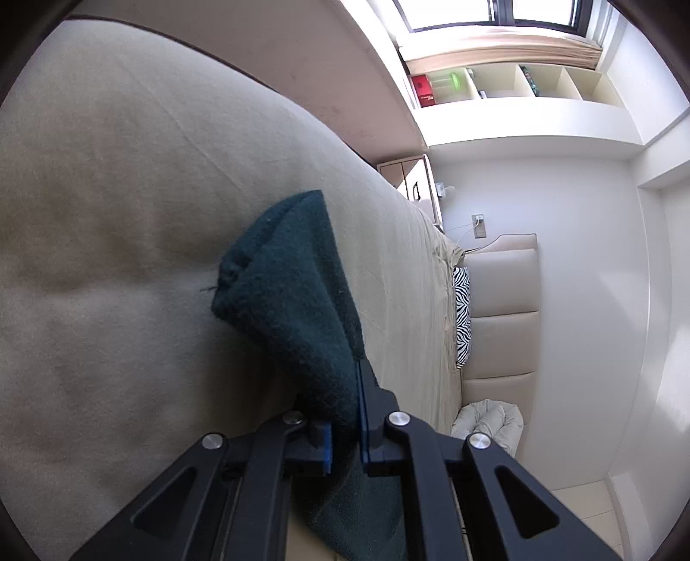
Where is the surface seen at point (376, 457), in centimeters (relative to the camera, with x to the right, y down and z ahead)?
(0.9, 4.6, 6.4)

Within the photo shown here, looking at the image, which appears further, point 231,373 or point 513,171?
point 513,171

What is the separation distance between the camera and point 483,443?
0.06 meters

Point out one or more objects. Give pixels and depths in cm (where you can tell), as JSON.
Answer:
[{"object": "red box", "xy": [425, 88], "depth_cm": 144.1}, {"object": "window", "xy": [495, 13]}, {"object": "sweater sleeve cuff", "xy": [293, 294], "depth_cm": 8.8}]

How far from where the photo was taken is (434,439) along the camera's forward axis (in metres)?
0.06

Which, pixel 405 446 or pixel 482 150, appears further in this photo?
pixel 482 150

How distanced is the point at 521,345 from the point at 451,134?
5.019ft

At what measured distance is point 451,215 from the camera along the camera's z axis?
1799 mm

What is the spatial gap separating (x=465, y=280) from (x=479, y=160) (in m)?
1.00

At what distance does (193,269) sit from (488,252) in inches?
74.62

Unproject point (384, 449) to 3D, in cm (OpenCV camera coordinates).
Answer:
(1.2, 4.5, 6.7)

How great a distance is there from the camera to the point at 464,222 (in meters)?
1.77

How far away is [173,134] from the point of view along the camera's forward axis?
6.9 cm

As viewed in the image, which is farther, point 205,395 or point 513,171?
point 513,171

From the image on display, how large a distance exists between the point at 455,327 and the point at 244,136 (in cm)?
145.8

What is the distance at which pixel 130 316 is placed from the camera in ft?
0.20

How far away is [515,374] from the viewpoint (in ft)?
5.09

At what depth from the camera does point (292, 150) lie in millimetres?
138
